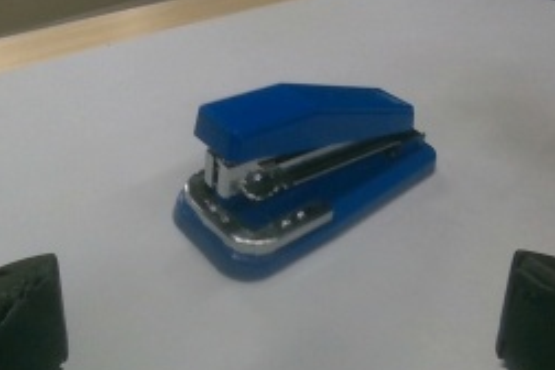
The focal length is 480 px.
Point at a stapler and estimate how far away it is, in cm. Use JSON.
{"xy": [320, 148], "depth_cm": 19.9}
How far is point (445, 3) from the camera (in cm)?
42.0
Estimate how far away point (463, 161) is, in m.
0.256
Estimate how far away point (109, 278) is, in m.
0.187
